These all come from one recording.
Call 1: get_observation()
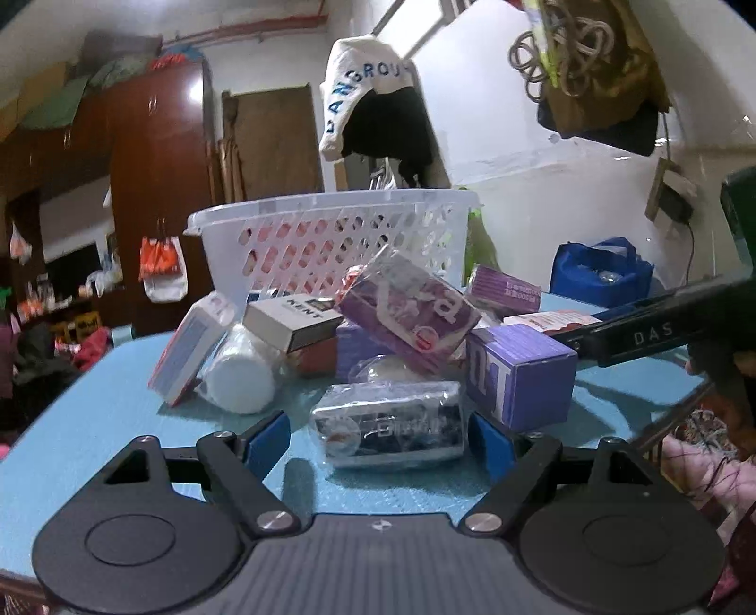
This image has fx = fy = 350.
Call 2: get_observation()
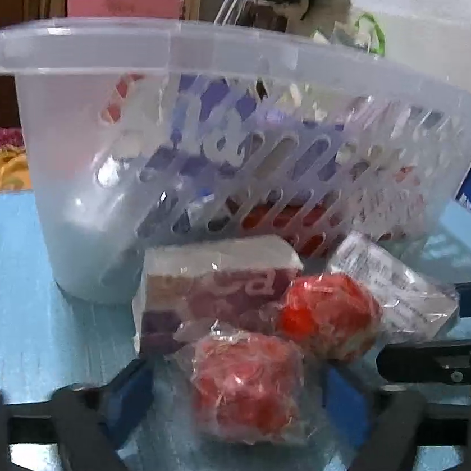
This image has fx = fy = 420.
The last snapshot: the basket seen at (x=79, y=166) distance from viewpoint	15.5 cm
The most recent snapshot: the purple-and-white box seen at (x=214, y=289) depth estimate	16.9 cm
